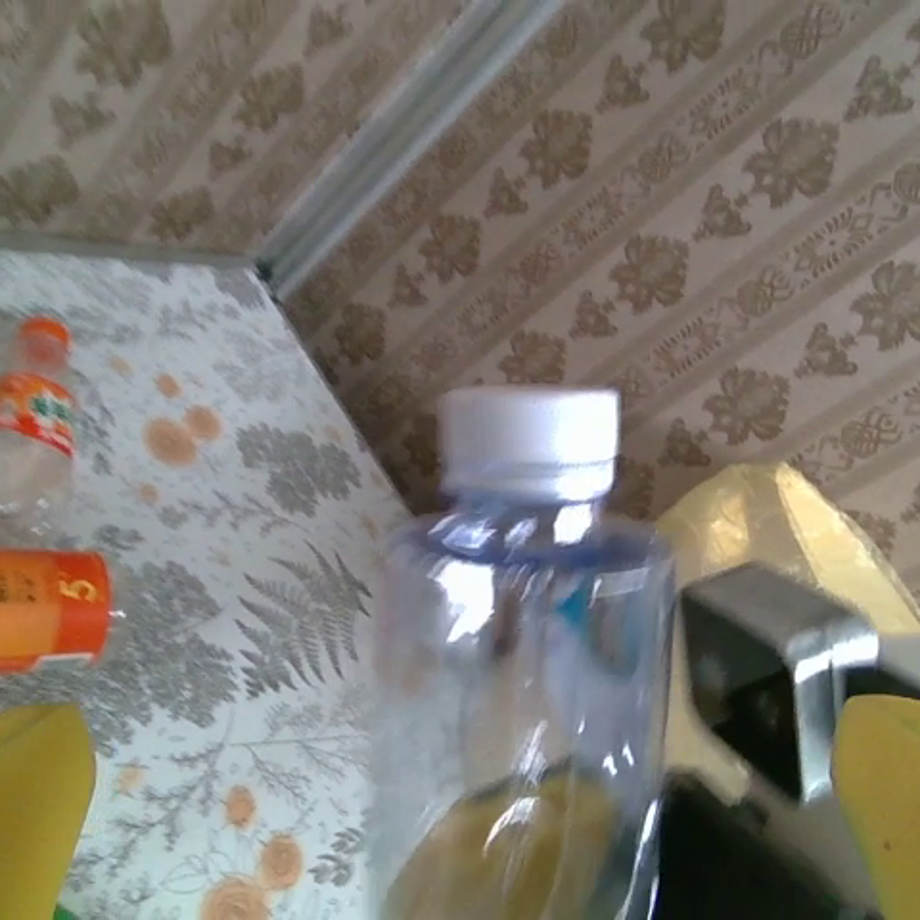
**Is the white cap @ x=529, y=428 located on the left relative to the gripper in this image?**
Nope

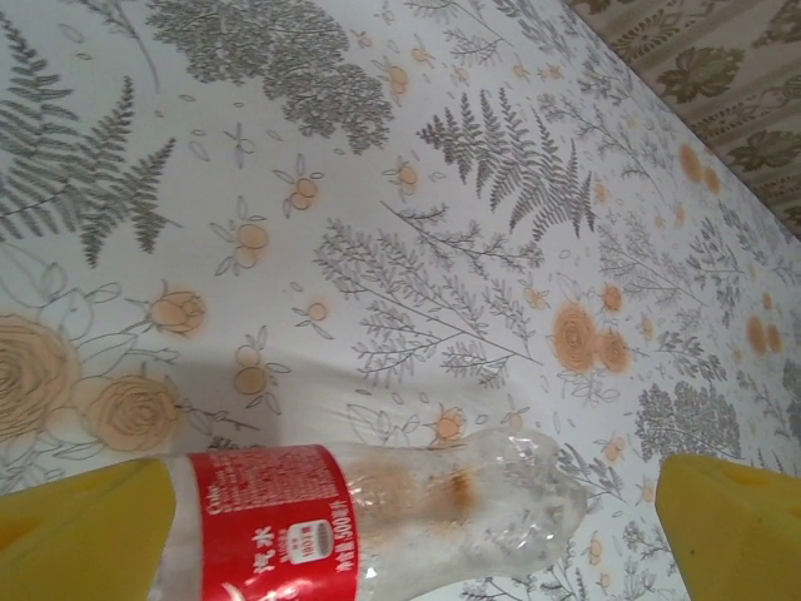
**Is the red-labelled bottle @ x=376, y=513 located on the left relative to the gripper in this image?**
Yep

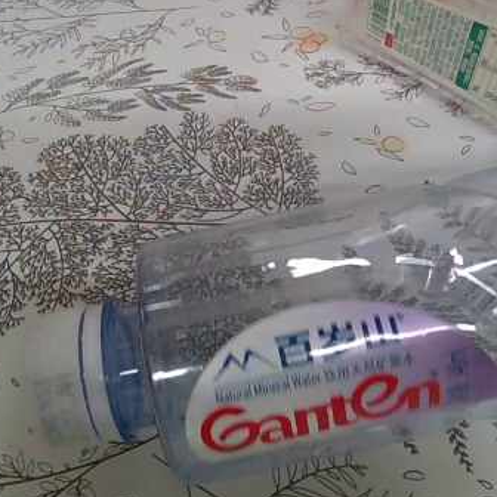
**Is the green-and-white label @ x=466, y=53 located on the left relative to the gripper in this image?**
Nope

